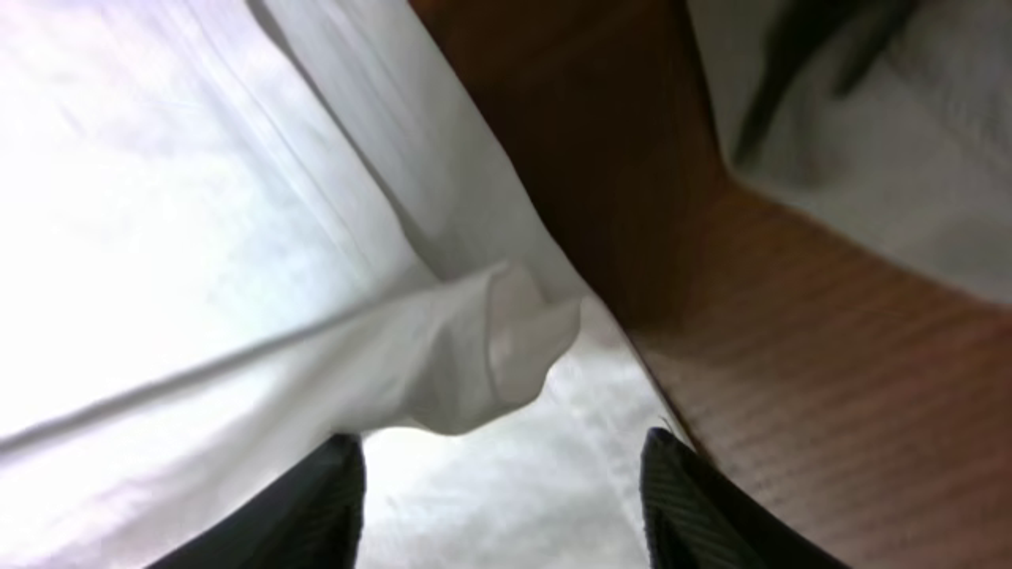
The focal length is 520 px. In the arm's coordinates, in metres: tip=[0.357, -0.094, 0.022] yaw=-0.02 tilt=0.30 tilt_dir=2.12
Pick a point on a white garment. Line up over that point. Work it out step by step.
White garment: pixel (233, 321)
Where the gripper would land: (523, 403)
Offset right in the image ≈ -0.078 m
Offset up in the image ≈ 0.016 m
Image right, in the arm's axes = (cos(yaw), sin(yaw)) = (cos(-0.02), sin(-0.02)) = (1.000, -0.020)
Image up, in the arm's axes = (-sin(yaw), cos(yaw)) = (0.020, 1.000)
Move = offset right · image right + offset up · image up = -0.078 · (1.000, -0.020) + 0.016 · (0.020, 1.000) = (-0.078, 0.018) m
Target = tip + move = (0.357, -0.094) + (-0.078, 0.018) = (0.279, -0.076) m
Length of the move = √((-0.078)² + 0.018²) = 0.080 m
Already lined up (within 0.02 m)? 0.080 ≥ 0.02, so no
